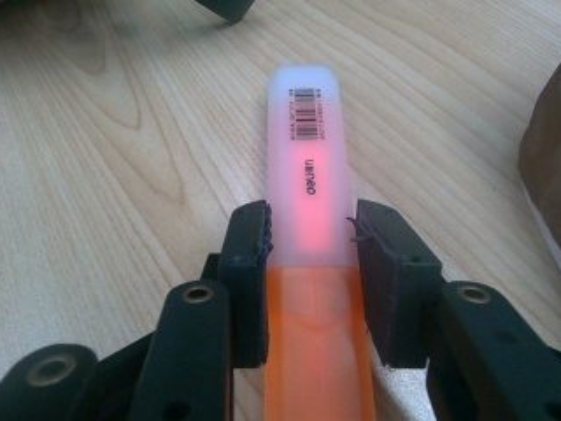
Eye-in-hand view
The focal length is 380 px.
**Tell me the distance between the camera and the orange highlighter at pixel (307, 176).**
roughly 0.097m

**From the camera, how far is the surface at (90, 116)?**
roughly 0.148m

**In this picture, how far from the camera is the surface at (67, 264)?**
roughly 0.115m

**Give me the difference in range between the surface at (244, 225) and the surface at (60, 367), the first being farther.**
roughly 0.029m

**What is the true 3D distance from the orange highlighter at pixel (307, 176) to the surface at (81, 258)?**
roughly 0.074m

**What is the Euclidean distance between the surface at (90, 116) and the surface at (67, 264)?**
roughly 0.063m

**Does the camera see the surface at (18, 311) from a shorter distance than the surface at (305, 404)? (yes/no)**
no

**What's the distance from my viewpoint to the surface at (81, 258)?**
roughly 0.116m

